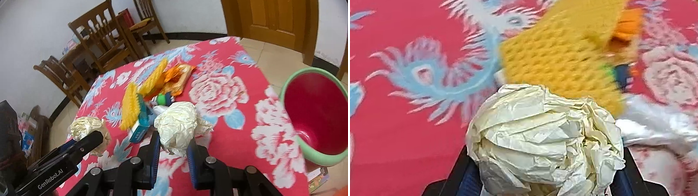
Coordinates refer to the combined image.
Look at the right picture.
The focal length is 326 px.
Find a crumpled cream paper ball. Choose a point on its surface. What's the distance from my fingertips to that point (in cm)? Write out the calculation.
Where the fingertips would meet: pixel (548, 155), depth ≈ 13.1 cm
Crumpled cream paper ball: pixel (546, 152), depth ≈ 9.2 cm
Forward = object depth - fingertip depth = 9.2 - 13.1 = -3.9 cm
Right of the fingertips ≈ -0.1 cm
Down from the fingertips ≈ -1.1 cm
Total distance = √(forward² + right² + down²) = √((-3.9)² + (-0.1)² + (-1.1)²) = 4.1 cm
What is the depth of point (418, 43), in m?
0.253
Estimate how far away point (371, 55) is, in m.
0.232
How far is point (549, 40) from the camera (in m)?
0.213
